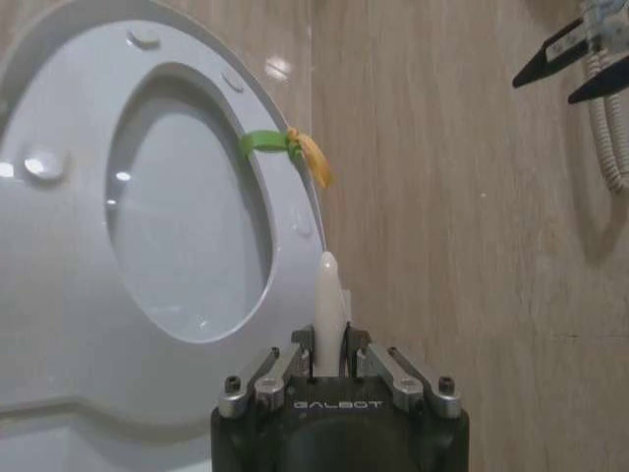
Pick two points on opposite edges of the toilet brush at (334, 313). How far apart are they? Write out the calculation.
Actual size ≈ 2.1 cm
Edge pixels: (315, 313), (347, 314)
Size in pixels = √((347 − 315)² + (314 − 313)²) = 32 px
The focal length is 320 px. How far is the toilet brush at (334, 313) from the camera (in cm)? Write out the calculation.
Distance = focal length × actual size ÷ size in pixels = 320 × 2.1 ÷ 32 = 21.0 cm
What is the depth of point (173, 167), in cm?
44.9
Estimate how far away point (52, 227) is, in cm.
26.6
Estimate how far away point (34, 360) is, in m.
0.247
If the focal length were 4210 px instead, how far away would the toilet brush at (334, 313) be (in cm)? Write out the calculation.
Distance = focal length × actual size ÷ size in pixels = 4210 × 2.1 ÷ 32 = 276.3 cm
